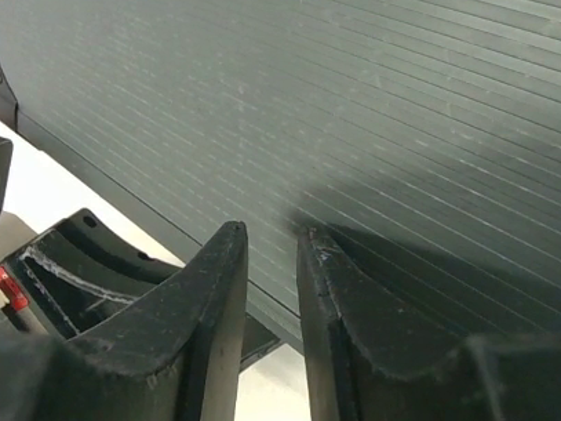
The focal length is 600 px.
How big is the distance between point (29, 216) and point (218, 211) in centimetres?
41.0

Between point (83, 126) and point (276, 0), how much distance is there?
10.7cm

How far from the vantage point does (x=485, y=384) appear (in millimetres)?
34

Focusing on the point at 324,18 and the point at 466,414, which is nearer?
the point at 466,414

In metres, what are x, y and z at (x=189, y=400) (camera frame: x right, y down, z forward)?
(-0.011, 0.023, 0.074)

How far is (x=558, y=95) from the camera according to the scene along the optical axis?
3.97 inches

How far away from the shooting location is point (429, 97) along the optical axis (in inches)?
4.63

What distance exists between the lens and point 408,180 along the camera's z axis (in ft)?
0.415

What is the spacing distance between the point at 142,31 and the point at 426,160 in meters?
0.101

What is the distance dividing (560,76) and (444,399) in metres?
0.077

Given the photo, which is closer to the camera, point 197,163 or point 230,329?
point 230,329

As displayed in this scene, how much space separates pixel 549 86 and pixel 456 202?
2.9 centimetres

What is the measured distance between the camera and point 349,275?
0.109 m

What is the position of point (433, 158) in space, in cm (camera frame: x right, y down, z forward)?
(3.1, -1.1, 12.1)

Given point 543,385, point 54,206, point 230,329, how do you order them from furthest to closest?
point 54,206 → point 230,329 → point 543,385

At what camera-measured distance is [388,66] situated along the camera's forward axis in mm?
123

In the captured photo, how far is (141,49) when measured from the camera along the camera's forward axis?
18.1 cm

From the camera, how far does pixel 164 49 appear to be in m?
0.173

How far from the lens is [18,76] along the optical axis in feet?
0.791

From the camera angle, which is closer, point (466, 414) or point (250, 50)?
point (466, 414)

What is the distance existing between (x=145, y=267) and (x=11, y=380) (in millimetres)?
249

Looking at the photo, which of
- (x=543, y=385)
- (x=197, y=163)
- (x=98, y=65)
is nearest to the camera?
(x=543, y=385)

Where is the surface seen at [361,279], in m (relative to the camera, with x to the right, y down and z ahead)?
(0.014, 0.012, 0.105)
